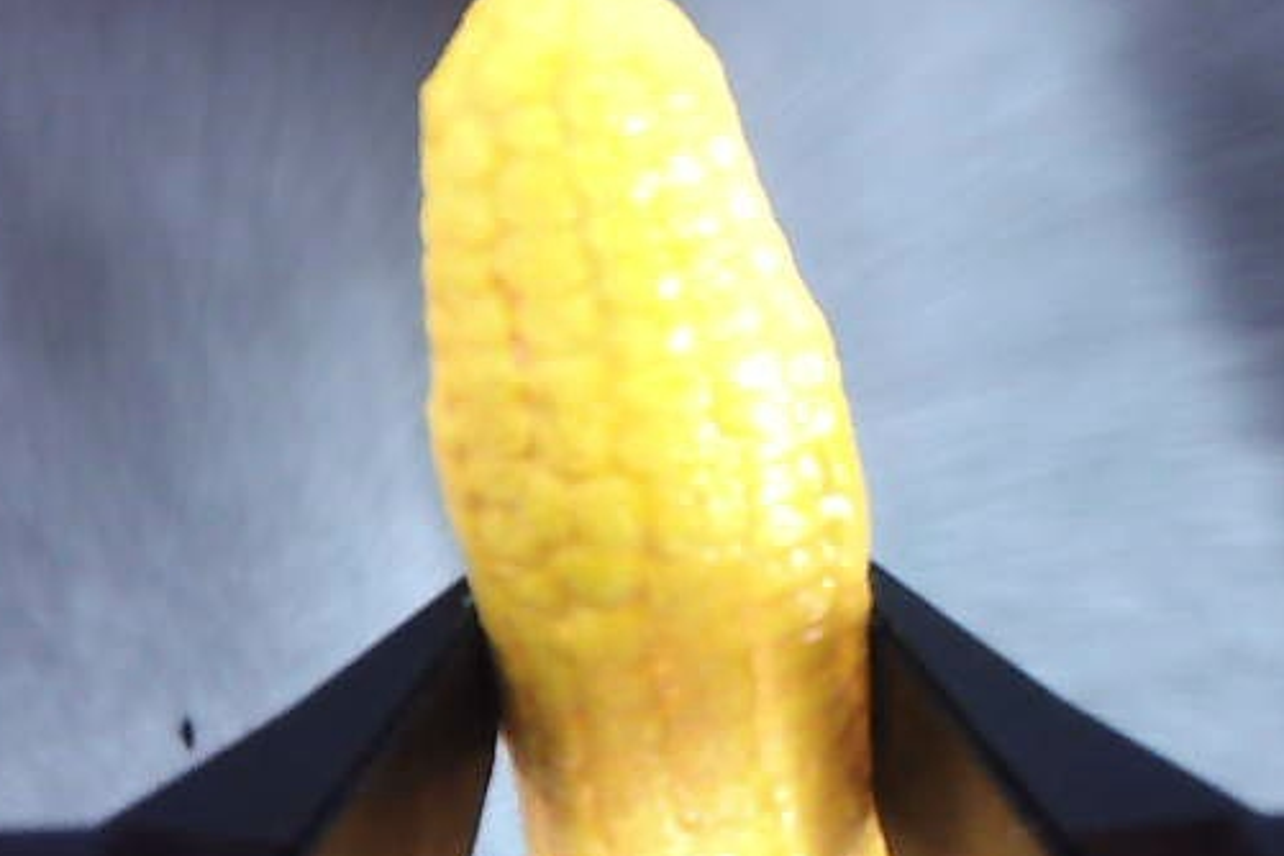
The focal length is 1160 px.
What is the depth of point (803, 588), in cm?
10.3
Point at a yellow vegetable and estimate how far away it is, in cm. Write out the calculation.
Pixel: (634, 493)
Endpoints: (453, 520), (855, 439)
Apparent size = √((855 - 453)² + (520 - 439)²) = 410 px
Real size ≈ 3.8 cm
Depth = focal length × real size / apparent size = 1160 × 3.8 / 410 = 10.8 cm
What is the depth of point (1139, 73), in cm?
24.4
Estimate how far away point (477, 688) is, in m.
0.114
